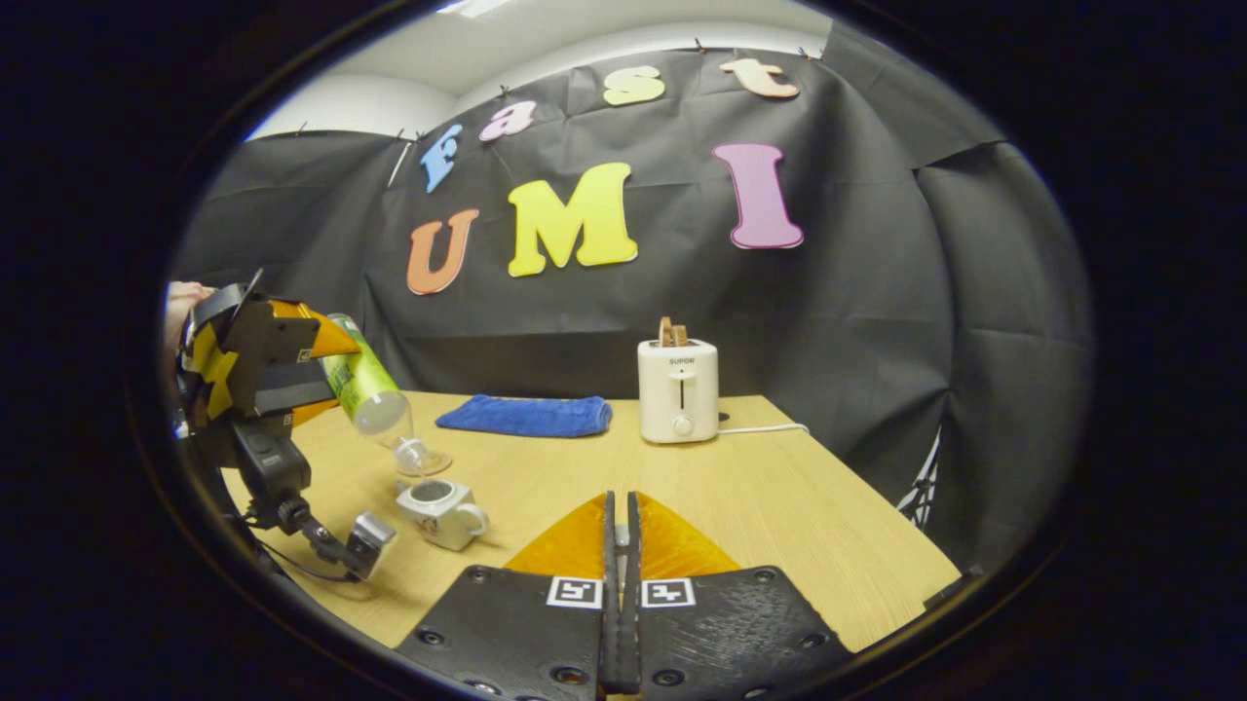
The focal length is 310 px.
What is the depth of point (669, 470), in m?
0.38
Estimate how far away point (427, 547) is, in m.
0.19
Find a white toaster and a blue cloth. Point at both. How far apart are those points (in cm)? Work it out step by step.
White toaster: at (677, 368), depth ≈ 44.6 cm
Blue cloth: at (517, 417), depth ≈ 57.8 cm
Difference across the image ≈ 31.3 cm
Depth difference = 57.8 - 44.6 = 13.2 cm
Distance = sqrt(difference across the image^2 + depth difference^2) = sqrt(31.3^2 + 13.2^2) = 34.0 cm
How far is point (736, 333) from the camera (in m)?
0.64
